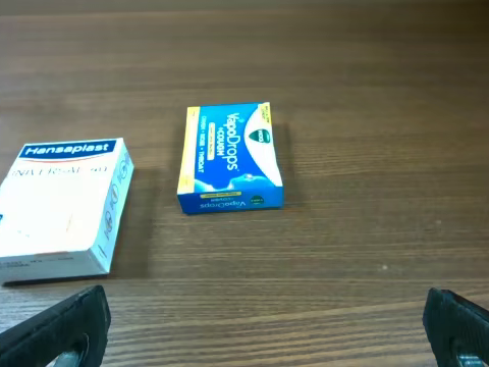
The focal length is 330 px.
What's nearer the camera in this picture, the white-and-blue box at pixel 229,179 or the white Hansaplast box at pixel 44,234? The white Hansaplast box
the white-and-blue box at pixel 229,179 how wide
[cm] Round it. 8 cm
